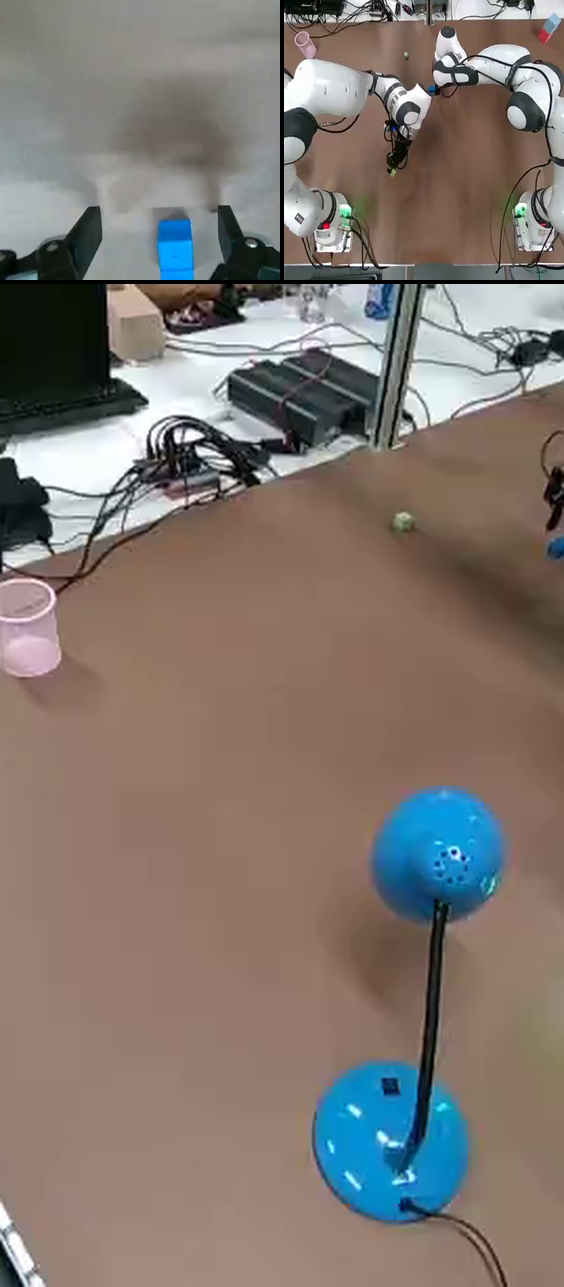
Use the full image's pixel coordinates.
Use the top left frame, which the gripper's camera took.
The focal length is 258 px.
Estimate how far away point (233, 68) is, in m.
0.142
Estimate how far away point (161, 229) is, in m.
0.154
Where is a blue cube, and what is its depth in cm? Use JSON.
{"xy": [176, 247], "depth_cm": 14.2}
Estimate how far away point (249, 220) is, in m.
0.163
